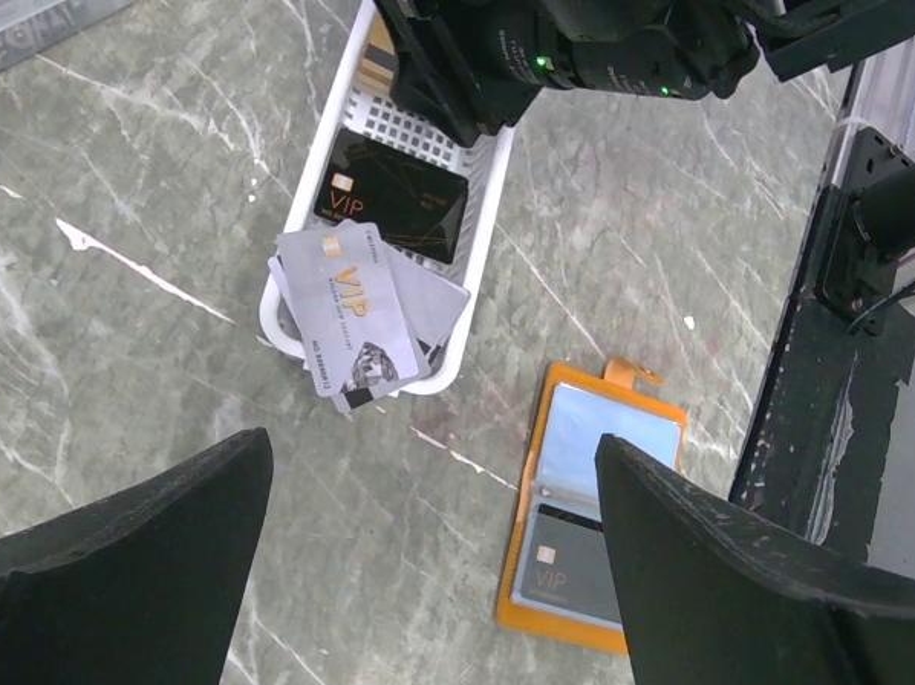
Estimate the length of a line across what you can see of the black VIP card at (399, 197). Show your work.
Physical size ≈ 8.2 cm
Opposite edges: (327, 171), (461, 221)
Size in pixels = √((461 - 327)² + (221 - 171)²) = 143 px
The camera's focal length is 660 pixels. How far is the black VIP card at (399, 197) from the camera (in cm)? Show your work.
Depth = focal length × physical size / size in pixels = 660 × 8.2 / 143 = 37.8 cm
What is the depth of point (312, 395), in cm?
36.2
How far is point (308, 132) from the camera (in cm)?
39.8
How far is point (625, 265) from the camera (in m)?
0.463
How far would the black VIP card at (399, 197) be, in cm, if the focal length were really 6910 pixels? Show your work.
Depth = focal length × physical size / size in pixels = 6910 × 8.2 / 143 = 396.2 cm
